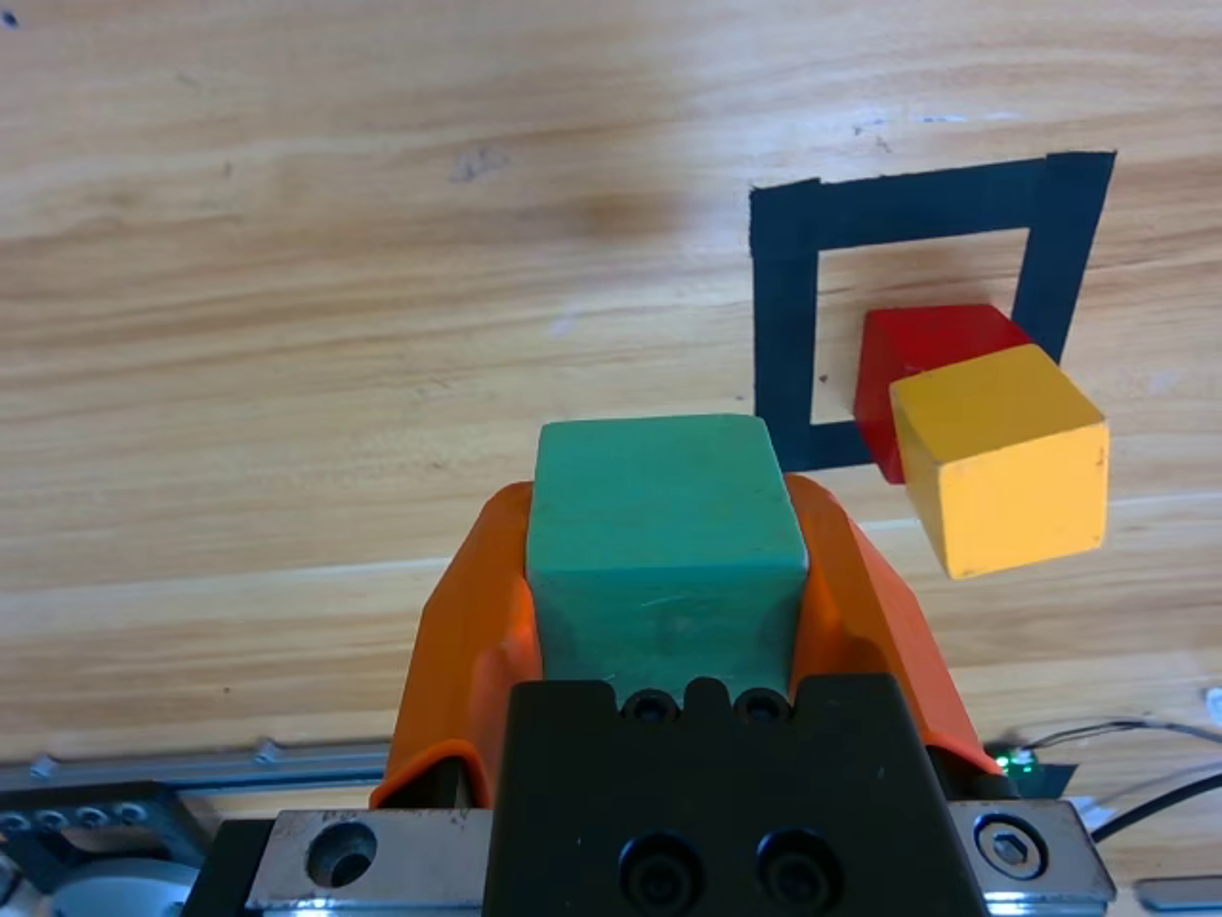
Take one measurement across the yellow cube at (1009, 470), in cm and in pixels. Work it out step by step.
Actual size ≈ 5.5 cm
Opposite edges: (984, 356), (1031, 563)
Size in pixels = √((1031 − 984)² + (563 − 356)²) = 212 px
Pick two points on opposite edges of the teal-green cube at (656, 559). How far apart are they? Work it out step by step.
Actual size ≈ 3.9 cm
Opposite edges: (527, 566), (803, 553)
Size in pixels = √((803 − 527)² + (566 − 553)²) = 276 px
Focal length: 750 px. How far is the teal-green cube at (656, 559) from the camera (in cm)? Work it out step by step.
Distance = focal length × actual size ÷ size in pixels = 750 × 3.9 ÷ 276 = 10.6 cm
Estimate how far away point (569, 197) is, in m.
0.217
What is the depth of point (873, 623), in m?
0.095
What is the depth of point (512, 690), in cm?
8.0
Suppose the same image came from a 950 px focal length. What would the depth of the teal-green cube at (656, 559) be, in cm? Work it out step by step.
Distance = focal length × actual size ÷ size in pixels = 950 × 3.9 ÷ 276 = 13.4 cm
